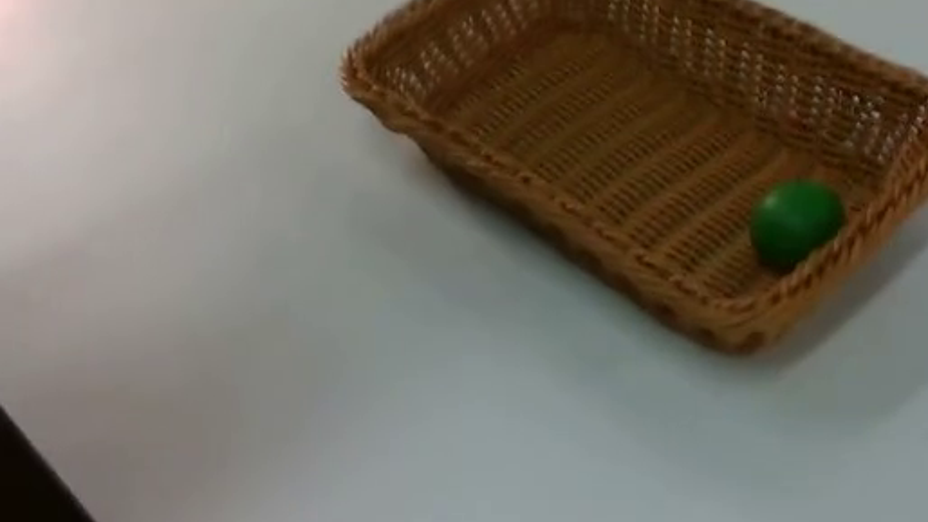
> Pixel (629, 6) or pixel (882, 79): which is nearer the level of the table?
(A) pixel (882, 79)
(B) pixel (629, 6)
(B) pixel (629, 6)
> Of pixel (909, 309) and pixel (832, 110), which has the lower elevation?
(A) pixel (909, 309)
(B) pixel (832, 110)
(A) pixel (909, 309)
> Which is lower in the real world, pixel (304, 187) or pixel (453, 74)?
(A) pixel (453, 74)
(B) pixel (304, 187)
(B) pixel (304, 187)
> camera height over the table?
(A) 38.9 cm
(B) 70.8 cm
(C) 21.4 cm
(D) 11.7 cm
(A) 38.9 cm
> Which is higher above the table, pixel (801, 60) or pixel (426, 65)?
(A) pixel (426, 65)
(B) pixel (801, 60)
(B) pixel (801, 60)
